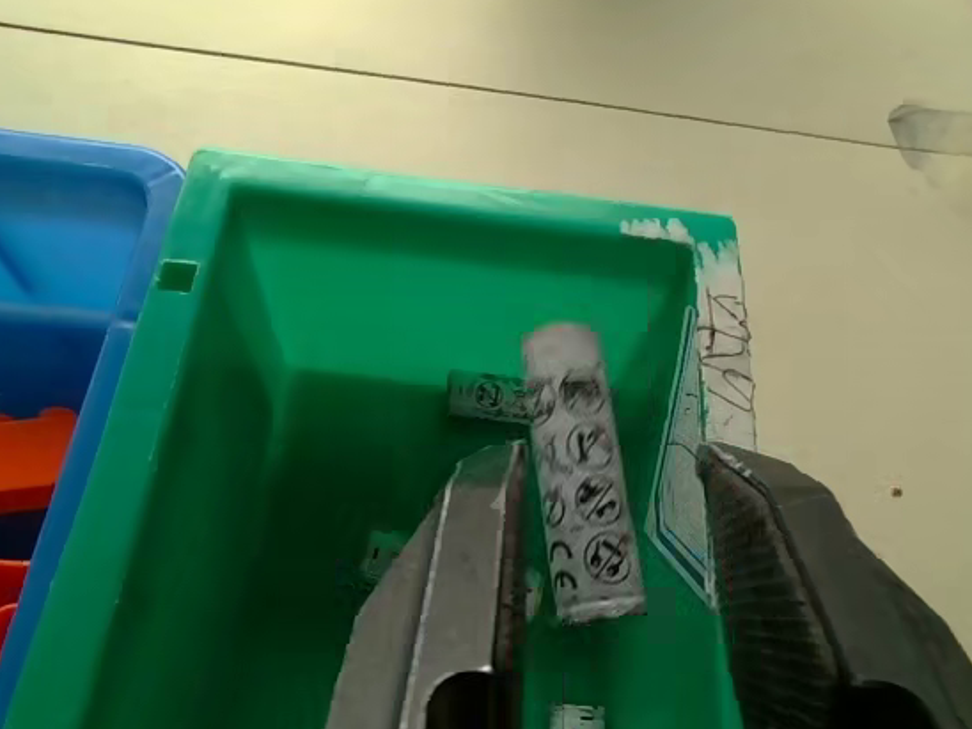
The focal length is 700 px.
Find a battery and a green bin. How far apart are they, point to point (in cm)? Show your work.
Battery: at (580, 478), depth ≈ 14.3 cm
Green bin: at (258, 525), depth ≈ 18.6 cm
Difference across the image ≈ 8.2 cm
Depth difference = 18.6 − 14.3 = 4.3 cm
Distance = √(difference across the image² + depth difference²) = √(8.2² + 4.3²) = 9.3 cm
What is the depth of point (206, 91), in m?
0.27
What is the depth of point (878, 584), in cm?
6.5
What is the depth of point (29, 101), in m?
0.25
